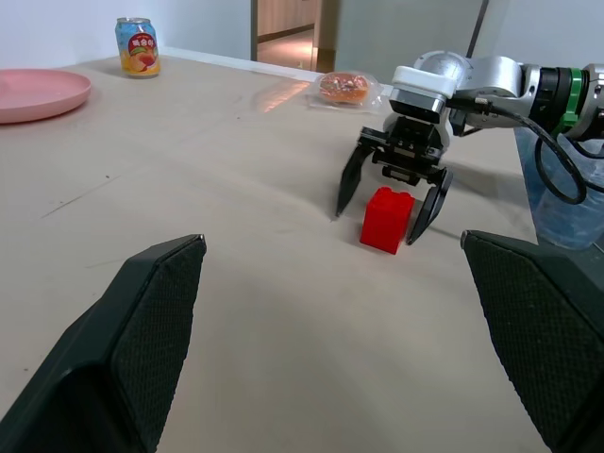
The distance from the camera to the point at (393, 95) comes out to 30 centimetres.
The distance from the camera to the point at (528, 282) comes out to 7 centimetres.
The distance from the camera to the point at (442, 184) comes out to 32 centimetres.
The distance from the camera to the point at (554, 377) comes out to 7 centimetres.
